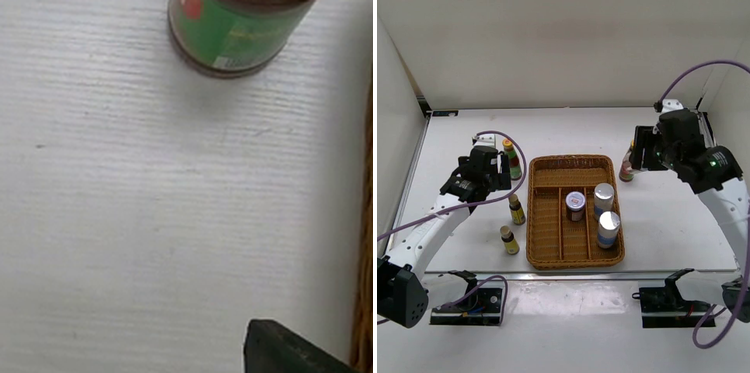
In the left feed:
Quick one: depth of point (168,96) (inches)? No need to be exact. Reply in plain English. Point (168,96) sits about 12 inches away.
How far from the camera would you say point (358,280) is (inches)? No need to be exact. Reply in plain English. 12 inches, roughly.
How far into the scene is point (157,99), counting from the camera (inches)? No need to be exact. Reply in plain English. It's roughly 12 inches from the lens.
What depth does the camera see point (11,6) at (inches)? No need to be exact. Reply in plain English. Depth: 12 inches.
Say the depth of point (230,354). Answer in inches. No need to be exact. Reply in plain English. The depth is 12 inches.
